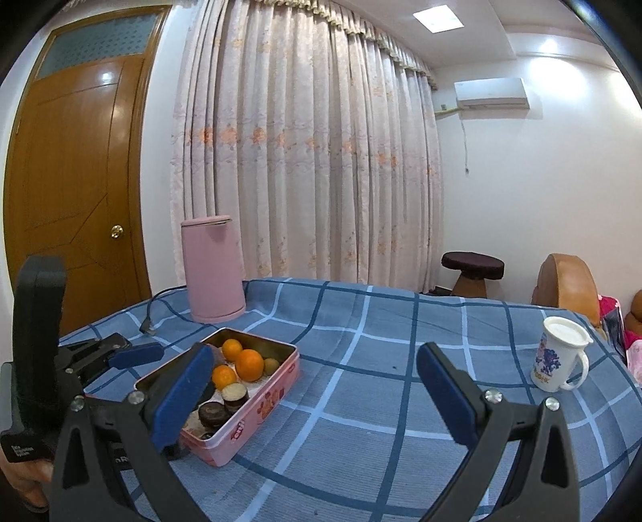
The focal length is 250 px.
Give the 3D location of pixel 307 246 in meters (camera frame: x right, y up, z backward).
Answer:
(-0.035, 0.167, -1.431)

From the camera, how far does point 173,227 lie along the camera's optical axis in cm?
93.1

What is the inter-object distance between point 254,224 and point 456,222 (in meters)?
2.115

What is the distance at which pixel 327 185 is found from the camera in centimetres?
142.4

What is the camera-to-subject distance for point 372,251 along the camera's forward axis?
1764mm

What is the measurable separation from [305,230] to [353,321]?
995 mm

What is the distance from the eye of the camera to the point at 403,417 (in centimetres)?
25.0

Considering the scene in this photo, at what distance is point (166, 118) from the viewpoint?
853 millimetres

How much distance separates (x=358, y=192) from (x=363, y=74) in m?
0.967

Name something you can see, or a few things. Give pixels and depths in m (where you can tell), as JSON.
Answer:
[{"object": "white lidded mug", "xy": [560, 354]}, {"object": "small brownish fruit", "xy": [271, 366]}, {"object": "pink kettle", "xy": [213, 269], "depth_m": 0.485}, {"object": "pink rectangular tin", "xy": [256, 417], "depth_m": 0.239}]

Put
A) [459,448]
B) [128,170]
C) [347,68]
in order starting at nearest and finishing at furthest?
1. [459,448]
2. [128,170]
3. [347,68]

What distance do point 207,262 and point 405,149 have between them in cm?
201.2

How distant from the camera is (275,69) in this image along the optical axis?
103.8 centimetres

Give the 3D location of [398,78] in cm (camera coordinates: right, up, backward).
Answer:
(79.2, 183.6, -164.9)

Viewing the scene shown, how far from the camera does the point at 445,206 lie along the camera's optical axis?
2.313m

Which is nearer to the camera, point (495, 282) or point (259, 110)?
point (259, 110)

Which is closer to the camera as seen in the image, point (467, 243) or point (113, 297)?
point (113, 297)

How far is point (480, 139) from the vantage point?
179.3 cm
